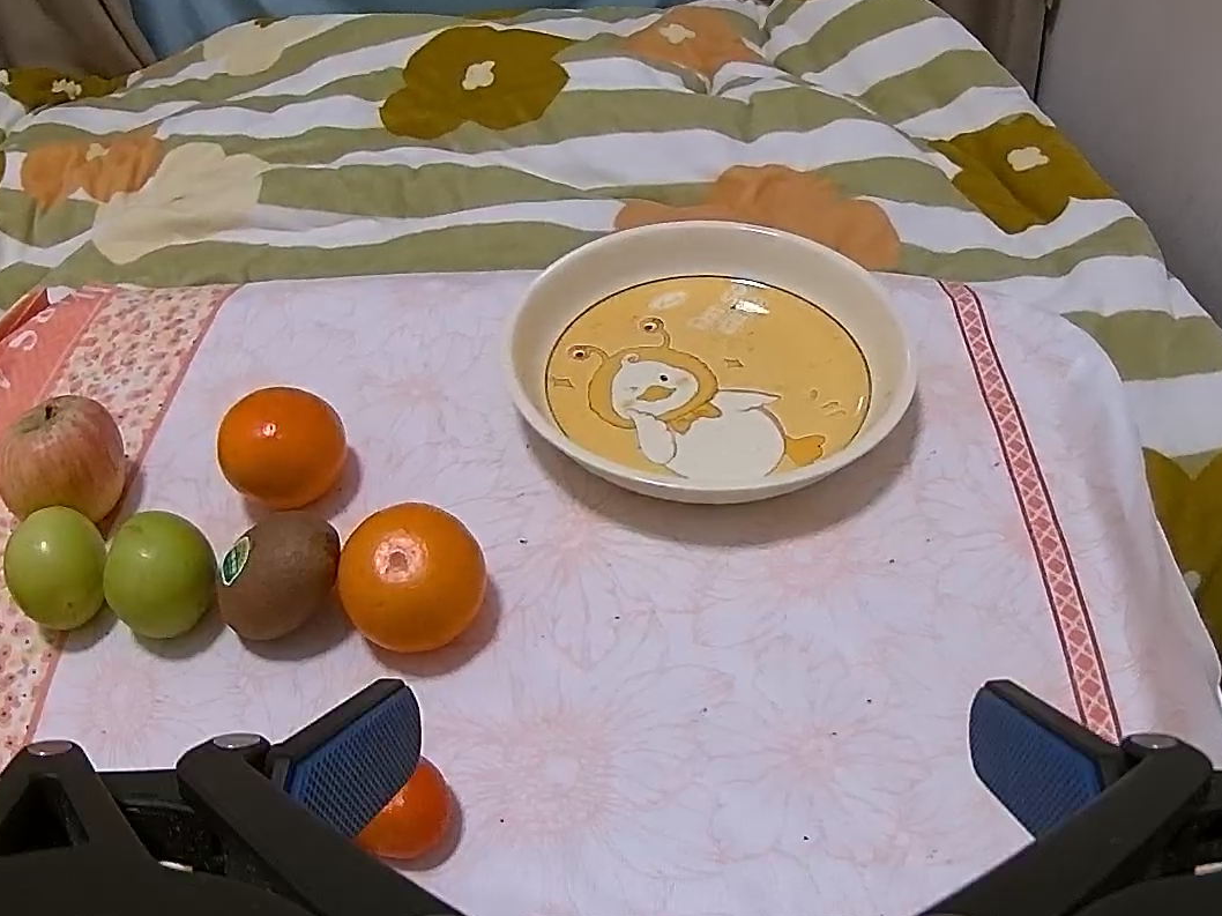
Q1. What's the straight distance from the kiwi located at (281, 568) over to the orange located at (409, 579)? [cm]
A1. about 5.4 cm

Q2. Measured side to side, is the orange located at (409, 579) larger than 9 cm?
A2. no

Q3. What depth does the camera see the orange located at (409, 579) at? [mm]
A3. about 306 mm

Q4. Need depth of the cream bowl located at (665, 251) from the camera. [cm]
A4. about 47.3 cm

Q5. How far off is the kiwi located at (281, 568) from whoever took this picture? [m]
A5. about 0.305 m

